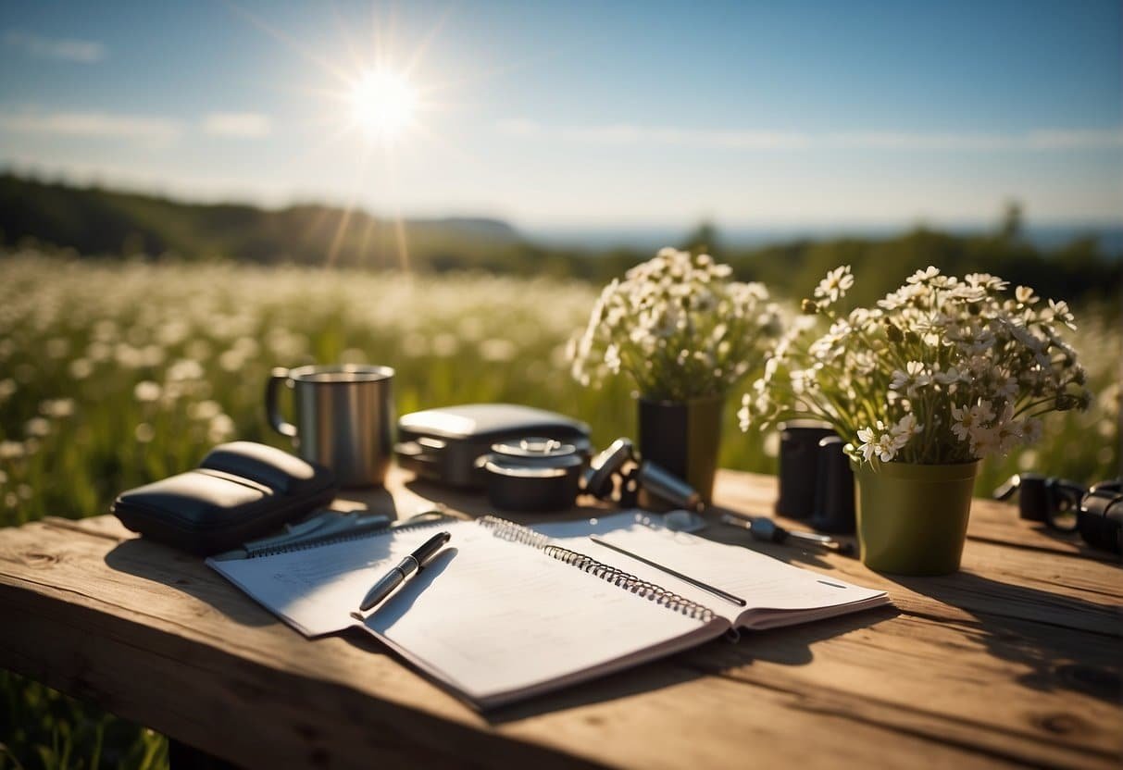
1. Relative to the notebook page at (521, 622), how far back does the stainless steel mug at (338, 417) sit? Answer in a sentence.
The stainless steel mug at (338, 417) is farther by 32.0 cm.
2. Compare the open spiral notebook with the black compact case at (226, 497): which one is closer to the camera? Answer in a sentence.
It's the open spiral notebook.
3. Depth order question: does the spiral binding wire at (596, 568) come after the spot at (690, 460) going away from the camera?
Nope
